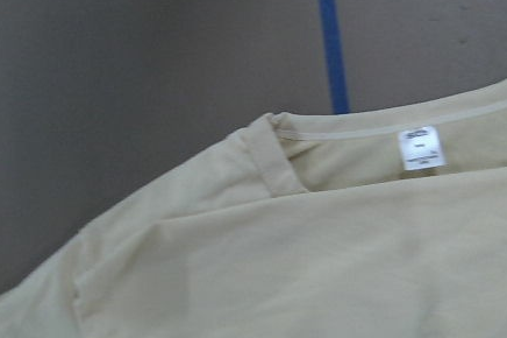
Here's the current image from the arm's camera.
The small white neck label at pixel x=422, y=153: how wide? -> 2.1 cm
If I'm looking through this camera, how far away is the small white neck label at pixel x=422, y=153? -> 30.6 cm
